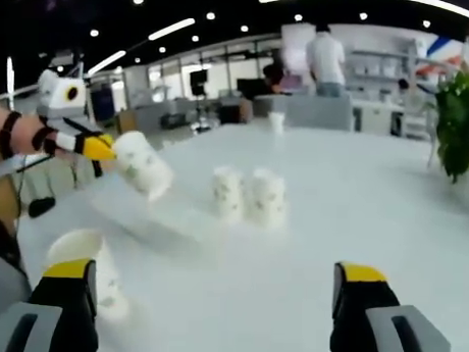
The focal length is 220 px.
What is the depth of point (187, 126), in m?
6.01
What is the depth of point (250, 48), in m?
5.40
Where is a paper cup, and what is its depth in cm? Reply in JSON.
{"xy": [144, 169], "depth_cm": 27.1}
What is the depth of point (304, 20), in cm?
385.0
